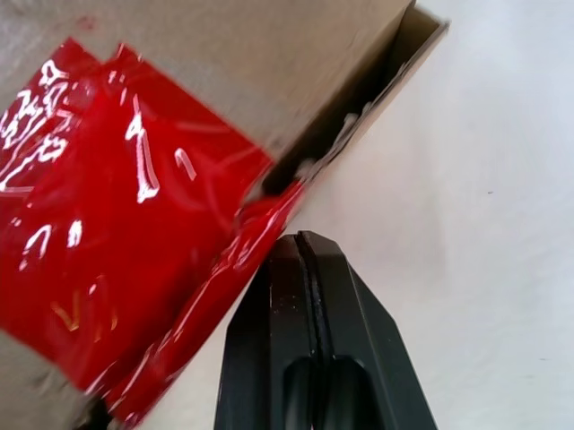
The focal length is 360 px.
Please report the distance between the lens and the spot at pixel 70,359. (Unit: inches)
The depth of the spot at pixel 70,359 is 2.6in.

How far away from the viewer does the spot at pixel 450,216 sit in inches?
The image puts the spot at pixel 450,216 at a depth of 4.8in.

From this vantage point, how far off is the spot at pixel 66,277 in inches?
From where the picture was taken, the spot at pixel 66,277 is about 2.7in away.

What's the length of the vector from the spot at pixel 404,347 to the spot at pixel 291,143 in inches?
The segment joining the spot at pixel 404,347 and the spot at pixel 291,143 has a length of 1.7in.

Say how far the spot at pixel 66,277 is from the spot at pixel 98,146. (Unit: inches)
Between the spot at pixel 66,277 and the spot at pixel 98,146, the distance is 1.1in.

